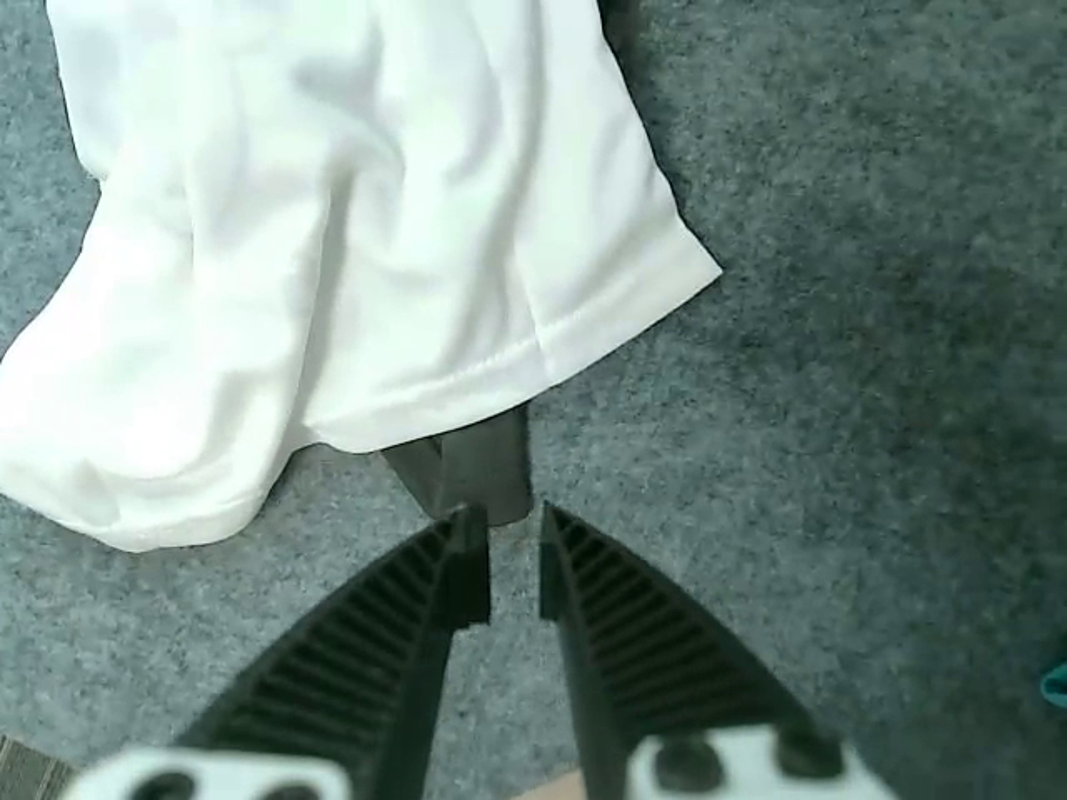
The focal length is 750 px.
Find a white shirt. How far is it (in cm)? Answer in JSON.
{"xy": [334, 234], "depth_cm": 21.0}
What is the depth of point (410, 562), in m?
0.115
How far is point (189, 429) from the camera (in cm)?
22.9
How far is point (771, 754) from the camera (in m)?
0.075
